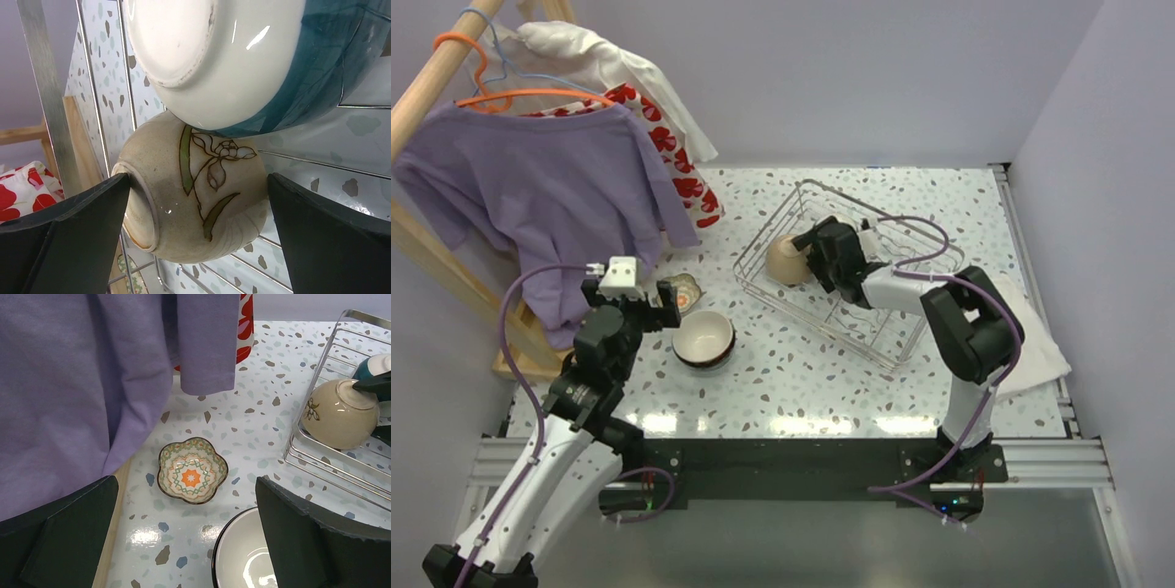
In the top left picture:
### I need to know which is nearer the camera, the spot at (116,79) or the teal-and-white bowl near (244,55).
Of the spot at (116,79) and the teal-and-white bowl near (244,55), nearest the camera position is the teal-and-white bowl near (244,55).

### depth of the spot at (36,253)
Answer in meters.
The estimated depth of the spot at (36,253) from the camera is 0.068 meters.

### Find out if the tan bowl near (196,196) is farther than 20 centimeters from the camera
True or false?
False.

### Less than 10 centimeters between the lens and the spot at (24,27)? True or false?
False.

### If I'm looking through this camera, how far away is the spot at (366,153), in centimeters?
In camera coordinates, the spot at (366,153) has a depth of 12.7 centimeters.

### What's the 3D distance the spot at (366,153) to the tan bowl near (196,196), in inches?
Going straight from the spot at (366,153) to the tan bowl near (196,196) covers 3.7 inches.

